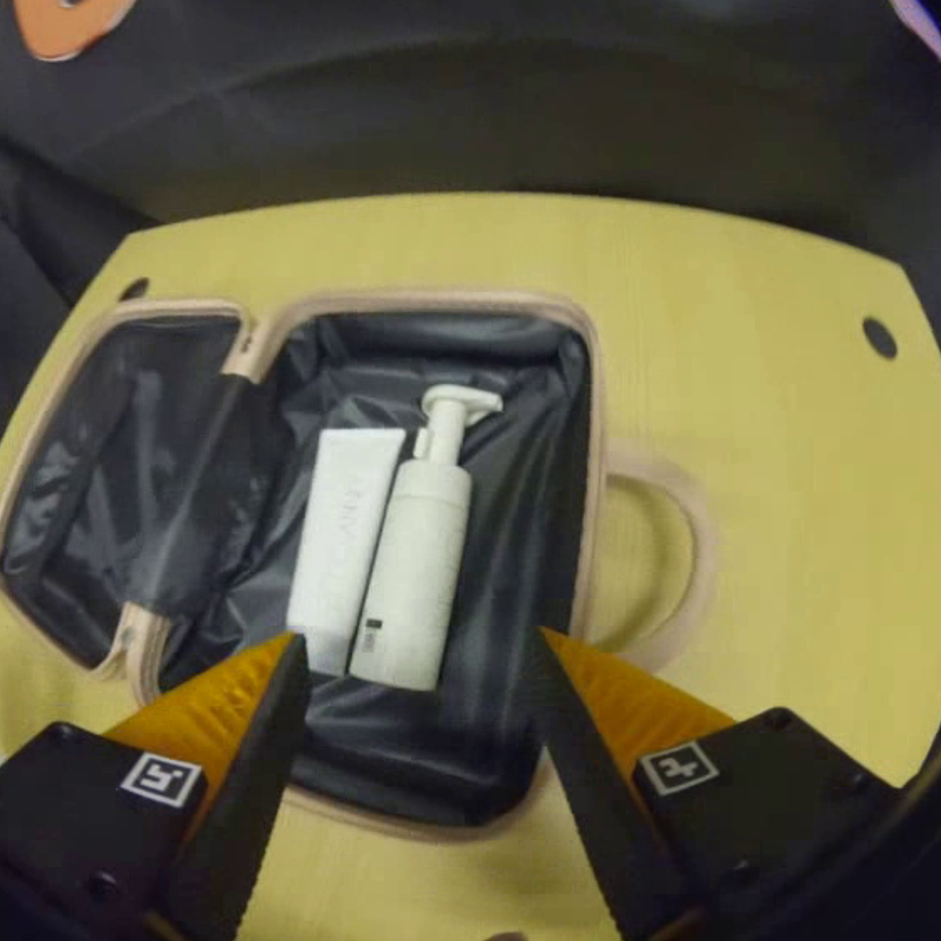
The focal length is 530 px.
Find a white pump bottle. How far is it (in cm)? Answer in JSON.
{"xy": [400, 643], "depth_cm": 22.5}
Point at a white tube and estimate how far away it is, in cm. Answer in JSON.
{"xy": [354, 458], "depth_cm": 31.2}
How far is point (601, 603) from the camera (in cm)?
27.2
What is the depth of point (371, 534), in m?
0.269
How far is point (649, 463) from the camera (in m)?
0.275
